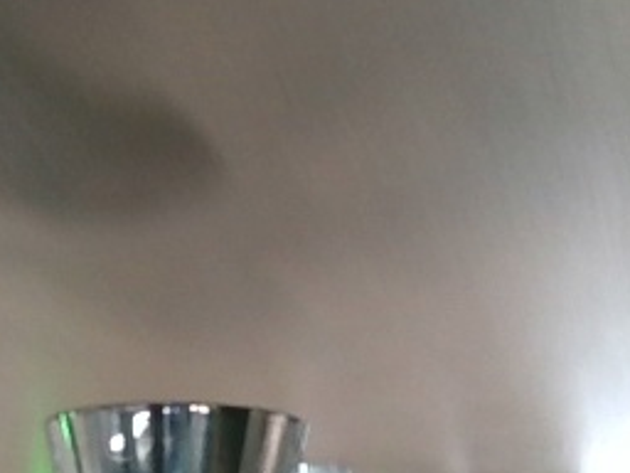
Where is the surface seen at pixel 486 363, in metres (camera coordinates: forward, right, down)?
(0.286, 0.051, 0.038)

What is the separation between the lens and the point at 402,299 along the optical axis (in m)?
0.21

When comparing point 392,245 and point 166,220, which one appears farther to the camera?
point 392,245

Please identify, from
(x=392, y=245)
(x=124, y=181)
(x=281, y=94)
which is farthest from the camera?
(x=392, y=245)

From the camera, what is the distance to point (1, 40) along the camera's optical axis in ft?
0.35

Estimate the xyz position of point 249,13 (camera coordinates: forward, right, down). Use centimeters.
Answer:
(10.8, -0.7, -2.4)

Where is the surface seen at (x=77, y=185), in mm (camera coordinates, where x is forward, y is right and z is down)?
(146, -36, -7)

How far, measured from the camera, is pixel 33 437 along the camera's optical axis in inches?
14.72

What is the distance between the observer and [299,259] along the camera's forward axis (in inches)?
7.32

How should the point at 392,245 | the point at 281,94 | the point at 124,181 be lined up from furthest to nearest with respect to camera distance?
the point at 392,245
the point at 124,181
the point at 281,94

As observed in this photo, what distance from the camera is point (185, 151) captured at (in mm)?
138

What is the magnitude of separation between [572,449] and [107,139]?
0.42m

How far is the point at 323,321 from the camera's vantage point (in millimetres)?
229

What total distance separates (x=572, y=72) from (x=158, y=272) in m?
0.09

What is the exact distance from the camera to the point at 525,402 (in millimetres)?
357

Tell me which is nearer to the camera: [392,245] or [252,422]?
[252,422]

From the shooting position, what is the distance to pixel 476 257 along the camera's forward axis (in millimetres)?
191

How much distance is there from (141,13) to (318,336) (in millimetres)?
146

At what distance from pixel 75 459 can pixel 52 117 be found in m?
0.05

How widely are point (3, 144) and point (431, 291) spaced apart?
0.11 meters

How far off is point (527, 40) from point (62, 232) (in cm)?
8.4

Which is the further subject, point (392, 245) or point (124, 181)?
point (392, 245)

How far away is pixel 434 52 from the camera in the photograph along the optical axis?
119 mm
